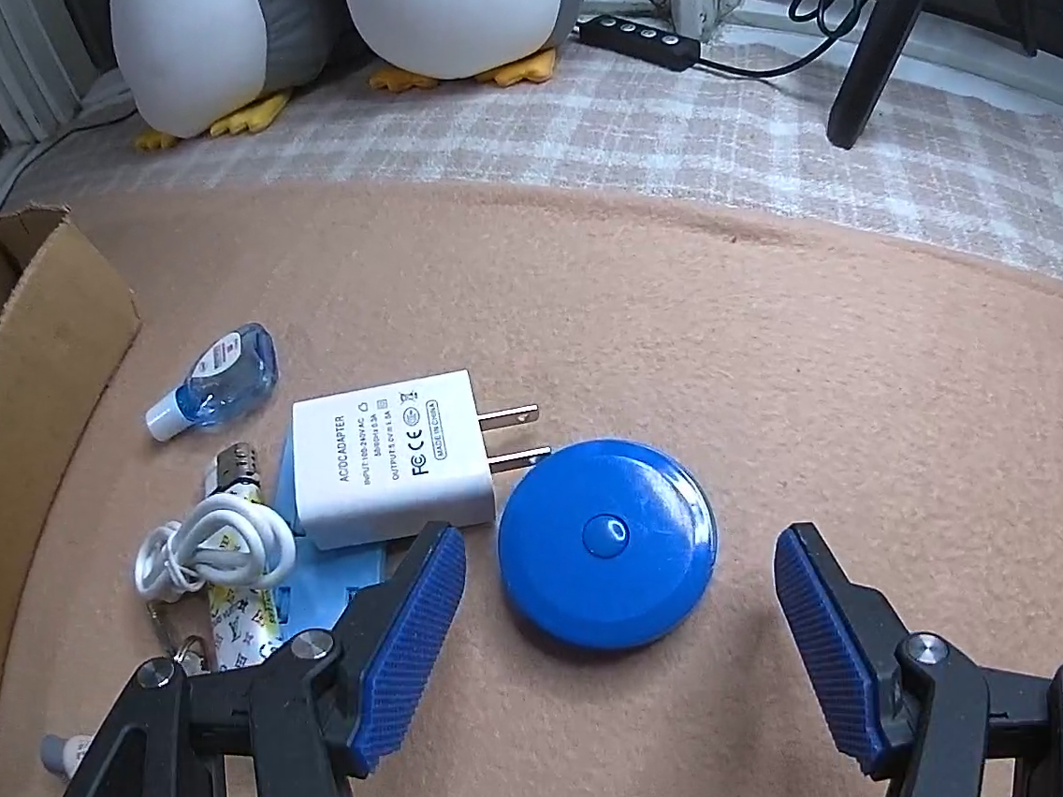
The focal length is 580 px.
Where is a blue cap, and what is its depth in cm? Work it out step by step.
Position in the image: (606, 548)
Edge pixels: (501, 517), (711, 570)
Size in pixels = sqrt((711 - 501)**2 + (570 - 517)**2) = 217 px
Real size ~ 4.9 cm
Depth = focal length * real size / size in pixels = 580 * 4.9 / 217 = 13.1 cm
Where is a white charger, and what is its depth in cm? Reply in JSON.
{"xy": [393, 459], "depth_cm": 12.4}
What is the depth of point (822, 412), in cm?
15.4
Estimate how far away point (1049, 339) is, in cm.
16.3
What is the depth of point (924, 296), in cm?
17.4
